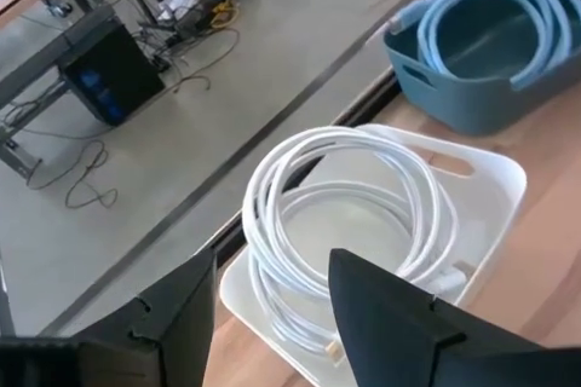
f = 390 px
Operator: With x growing to the right, is centre_x minus the dark teal bin at pixel column 473, row 102's x less than zero?
Robot: yes
Operator: Nudging the dark teal bin at pixel column 473, row 102 so it sits nearer the image's vertical centre line means moving it which way, right or left?
Robot: left
